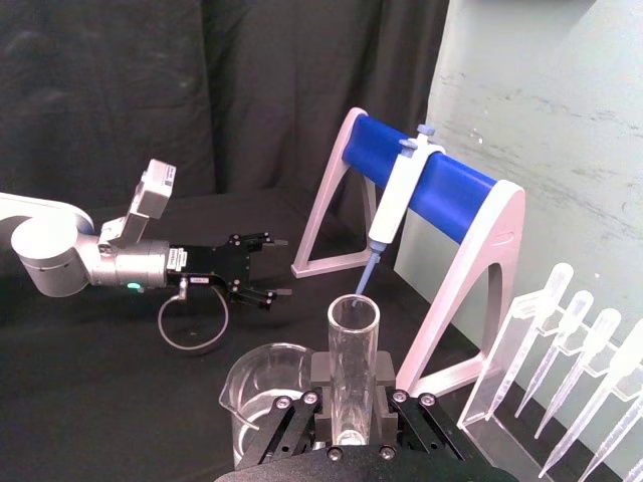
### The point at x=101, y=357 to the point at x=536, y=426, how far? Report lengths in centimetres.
About 52.5 centimetres.

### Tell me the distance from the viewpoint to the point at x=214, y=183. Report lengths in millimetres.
881 millimetres.

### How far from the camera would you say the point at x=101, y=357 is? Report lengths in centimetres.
Estimated at 48.2 centimetres.

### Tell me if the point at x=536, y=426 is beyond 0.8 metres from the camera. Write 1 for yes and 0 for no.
0

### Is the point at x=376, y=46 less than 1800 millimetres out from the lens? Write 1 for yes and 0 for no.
1

